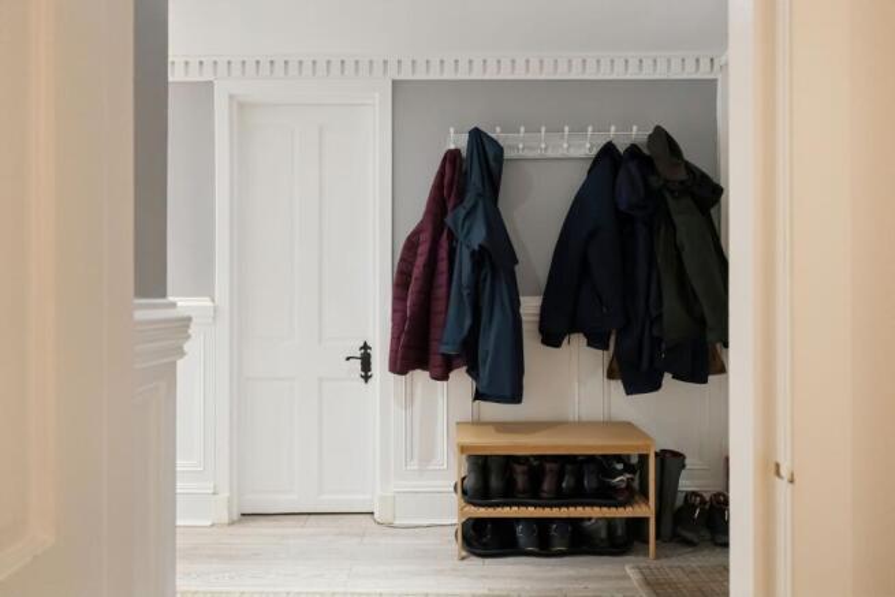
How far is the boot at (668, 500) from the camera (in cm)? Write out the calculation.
Opposite edges: (670, 449), (670, 540)
True size ≈ 41.7 cm
Apparent size = 540 - 449 = 91 px
Focal length ≈ 600 px
Depth = focal length * true size / apparent size = 600 * 41.7 / 91 = 274.9 cm
